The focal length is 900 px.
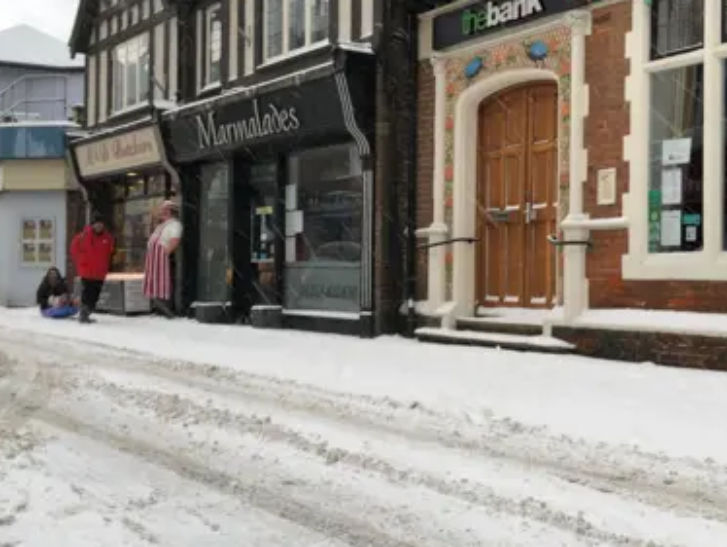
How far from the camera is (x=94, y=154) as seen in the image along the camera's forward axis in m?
18.8

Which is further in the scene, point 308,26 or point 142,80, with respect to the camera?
point 142,80

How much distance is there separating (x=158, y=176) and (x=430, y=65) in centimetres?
780

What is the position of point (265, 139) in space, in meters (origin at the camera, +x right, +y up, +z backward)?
(-1.45, 1.99, -13.40)

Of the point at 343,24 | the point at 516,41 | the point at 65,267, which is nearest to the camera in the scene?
the point at 516,41

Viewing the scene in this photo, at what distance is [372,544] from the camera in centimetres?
339

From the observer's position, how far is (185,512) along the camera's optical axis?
12.3 feet

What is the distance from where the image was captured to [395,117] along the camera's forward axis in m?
11.6

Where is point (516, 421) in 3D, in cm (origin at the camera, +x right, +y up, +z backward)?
(95, -92, -560)

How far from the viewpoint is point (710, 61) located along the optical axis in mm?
8124

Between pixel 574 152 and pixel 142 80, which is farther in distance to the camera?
pixel 142 80

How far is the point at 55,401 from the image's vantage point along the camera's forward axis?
652 cm

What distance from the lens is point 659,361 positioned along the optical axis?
821 cm

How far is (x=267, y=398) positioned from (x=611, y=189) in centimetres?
428

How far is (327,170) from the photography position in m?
12.9

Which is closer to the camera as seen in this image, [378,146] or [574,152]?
[574,152]

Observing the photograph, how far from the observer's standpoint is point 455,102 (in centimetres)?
1088

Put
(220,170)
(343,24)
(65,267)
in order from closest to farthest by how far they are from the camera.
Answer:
(343,24) < (220,170) < (65,267)

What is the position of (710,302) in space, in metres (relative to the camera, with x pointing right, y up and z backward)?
(3.12, -0.26, -8.02)

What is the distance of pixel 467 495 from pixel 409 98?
820cm

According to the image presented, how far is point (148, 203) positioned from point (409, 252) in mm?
8141

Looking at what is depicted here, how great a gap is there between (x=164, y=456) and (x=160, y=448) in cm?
20

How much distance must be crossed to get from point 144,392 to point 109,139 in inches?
479
